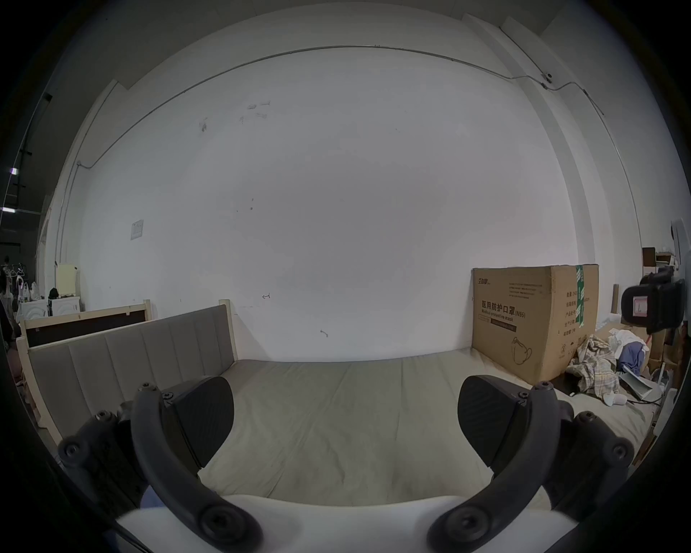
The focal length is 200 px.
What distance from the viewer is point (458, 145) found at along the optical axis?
1.074 meters

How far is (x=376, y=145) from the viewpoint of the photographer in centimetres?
109.7

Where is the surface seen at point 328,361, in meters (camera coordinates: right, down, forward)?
(-0.106, 0.493, 1.129)

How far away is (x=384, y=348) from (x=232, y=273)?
1020 mm

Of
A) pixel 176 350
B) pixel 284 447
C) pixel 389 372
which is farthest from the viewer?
pixel 389 372

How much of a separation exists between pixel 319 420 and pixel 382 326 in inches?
25.48

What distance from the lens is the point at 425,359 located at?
40.16 inches

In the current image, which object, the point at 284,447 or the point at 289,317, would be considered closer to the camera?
the point at 284,447

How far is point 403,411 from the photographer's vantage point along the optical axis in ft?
1.951

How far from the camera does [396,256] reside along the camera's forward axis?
3.634ft

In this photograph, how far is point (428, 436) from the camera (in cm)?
44.8

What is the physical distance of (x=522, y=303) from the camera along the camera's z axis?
2.206ft

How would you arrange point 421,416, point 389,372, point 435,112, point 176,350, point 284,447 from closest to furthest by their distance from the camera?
point 284,447, point 421,416, point 176,350, point 389,372, point 435,112

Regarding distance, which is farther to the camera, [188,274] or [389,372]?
[188,274]

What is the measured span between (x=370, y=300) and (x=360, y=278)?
0.134m

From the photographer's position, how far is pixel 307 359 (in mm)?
1132

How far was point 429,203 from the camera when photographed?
1.094m

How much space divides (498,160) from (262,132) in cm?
171.4

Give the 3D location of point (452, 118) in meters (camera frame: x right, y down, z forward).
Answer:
(0.781, -1.171, 1.068)

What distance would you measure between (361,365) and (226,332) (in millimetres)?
802

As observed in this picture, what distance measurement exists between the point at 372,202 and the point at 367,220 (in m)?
0.115

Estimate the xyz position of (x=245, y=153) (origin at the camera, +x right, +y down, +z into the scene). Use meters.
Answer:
(-0.688, -0.849, 1.127)

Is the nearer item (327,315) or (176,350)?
(176,350)
